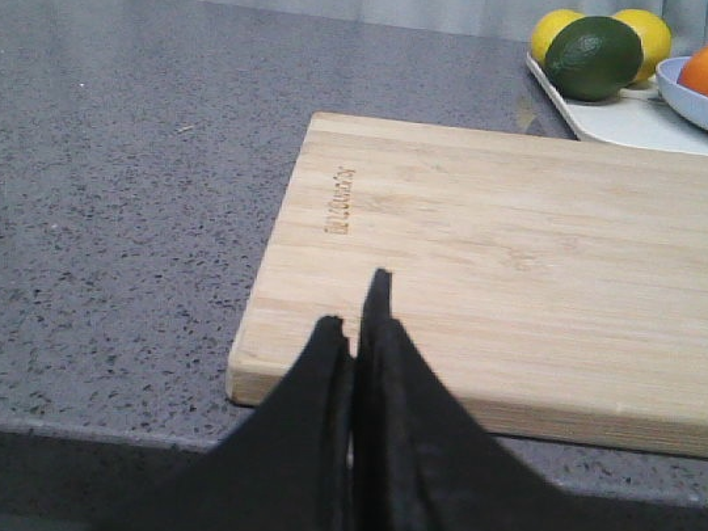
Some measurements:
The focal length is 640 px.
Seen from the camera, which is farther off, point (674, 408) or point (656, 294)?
point (656, 294)
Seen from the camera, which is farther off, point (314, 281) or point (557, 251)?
point (557, 251)
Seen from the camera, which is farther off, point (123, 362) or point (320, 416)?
point (123, 362)
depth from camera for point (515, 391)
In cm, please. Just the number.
20.0
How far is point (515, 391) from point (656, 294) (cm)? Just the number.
9.2
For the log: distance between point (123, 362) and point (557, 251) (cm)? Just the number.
17.8
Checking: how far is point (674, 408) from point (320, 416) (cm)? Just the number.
15.7
